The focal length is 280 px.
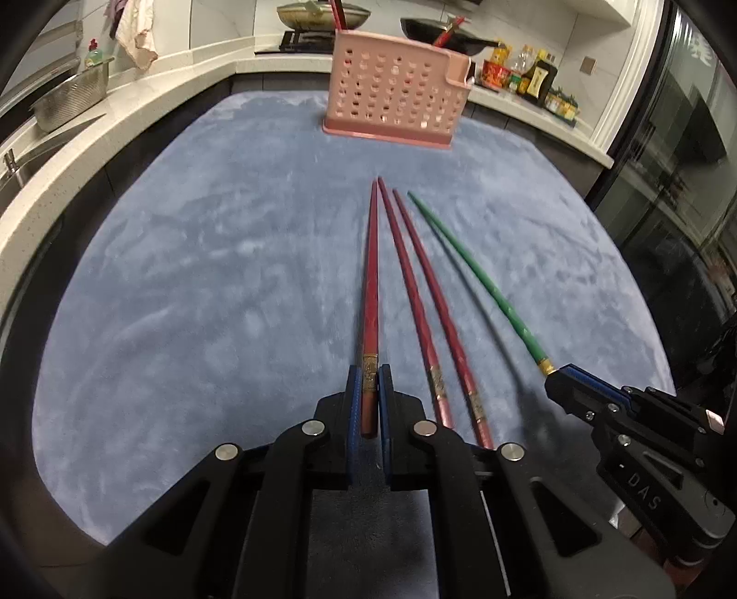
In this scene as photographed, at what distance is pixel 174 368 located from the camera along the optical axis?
139 mm

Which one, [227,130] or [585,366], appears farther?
[227,130]

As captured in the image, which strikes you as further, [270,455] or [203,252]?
[203,252]

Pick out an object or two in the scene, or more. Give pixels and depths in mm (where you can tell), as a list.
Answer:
- red chopstick [371,295]: 180 mm
- metal colander [69,99]
- dark glass door [681,161]
- pink perforated utensil basket [395,90]: 281 mm
- blue-grey mat [207,276]: 179 mm
- white counter [71,156]

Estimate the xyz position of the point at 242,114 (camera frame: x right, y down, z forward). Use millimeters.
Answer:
(-201, -294, 347)

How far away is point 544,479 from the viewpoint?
47 mm

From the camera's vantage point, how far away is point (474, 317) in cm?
19.8

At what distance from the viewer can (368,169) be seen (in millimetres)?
287

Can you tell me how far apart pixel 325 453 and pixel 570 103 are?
1405 millimetres

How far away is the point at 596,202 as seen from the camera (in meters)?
0.864

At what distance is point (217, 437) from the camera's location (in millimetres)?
124

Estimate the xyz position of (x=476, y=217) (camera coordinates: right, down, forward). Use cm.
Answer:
(11.2, -8.5, 27.2)

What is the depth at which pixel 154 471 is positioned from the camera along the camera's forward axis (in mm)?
101

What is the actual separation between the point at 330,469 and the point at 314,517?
0.085m

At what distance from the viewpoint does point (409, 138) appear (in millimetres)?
344

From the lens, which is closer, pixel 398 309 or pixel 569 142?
pixel 398 309

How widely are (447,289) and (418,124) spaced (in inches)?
10.12

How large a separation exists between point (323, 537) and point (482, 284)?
0.209 metres
